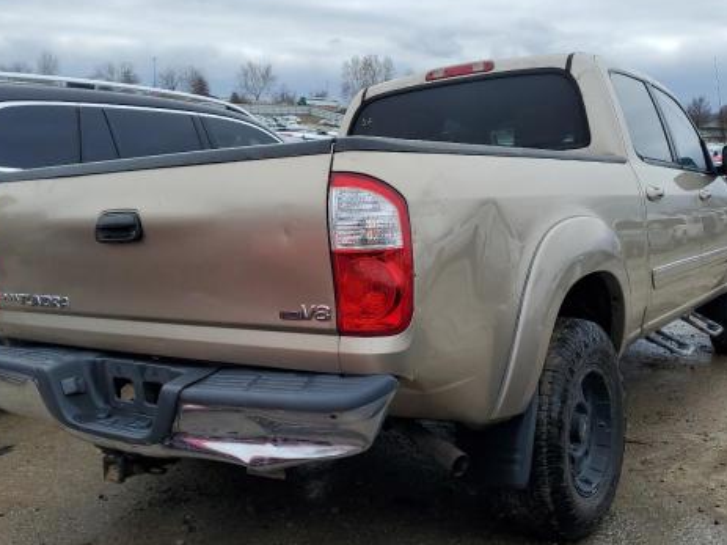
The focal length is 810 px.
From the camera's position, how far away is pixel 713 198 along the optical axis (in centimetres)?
497

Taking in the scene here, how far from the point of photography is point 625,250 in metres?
3.52

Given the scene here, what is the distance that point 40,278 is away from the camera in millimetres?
3015

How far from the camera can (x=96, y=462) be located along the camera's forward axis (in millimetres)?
4133

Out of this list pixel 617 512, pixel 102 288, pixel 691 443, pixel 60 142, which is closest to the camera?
pixel 102 288

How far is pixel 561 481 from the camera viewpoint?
2863 millimetres

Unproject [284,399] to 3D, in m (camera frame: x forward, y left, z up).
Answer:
(2.24, 0.22, -0.35)

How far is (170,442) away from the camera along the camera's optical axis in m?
2.42

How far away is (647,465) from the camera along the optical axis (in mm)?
3948

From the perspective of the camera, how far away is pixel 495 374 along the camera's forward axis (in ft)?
8.38

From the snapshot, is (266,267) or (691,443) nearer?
(266,267)

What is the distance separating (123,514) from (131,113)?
3070mm

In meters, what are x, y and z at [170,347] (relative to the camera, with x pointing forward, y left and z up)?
(2.69, 0.64, -0.25)

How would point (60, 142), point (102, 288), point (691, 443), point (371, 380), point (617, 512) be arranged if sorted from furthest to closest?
1. point (60, 142)
2. point (691, 443)
3. point (617, 512)
4. point (102, 288)
5. point (371, 380)

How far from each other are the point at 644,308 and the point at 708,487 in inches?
34.3

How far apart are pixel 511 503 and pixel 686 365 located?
3.46 m

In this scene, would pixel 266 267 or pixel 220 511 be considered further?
pixel 220 511

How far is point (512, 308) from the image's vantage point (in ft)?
8.49

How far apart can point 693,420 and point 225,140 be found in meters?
4.05

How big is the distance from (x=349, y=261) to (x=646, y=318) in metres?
2.22

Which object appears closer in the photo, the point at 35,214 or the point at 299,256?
the point at 299,256

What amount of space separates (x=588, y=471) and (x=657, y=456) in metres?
1.06

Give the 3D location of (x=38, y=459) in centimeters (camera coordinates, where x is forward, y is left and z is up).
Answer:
(419, 167, -96)
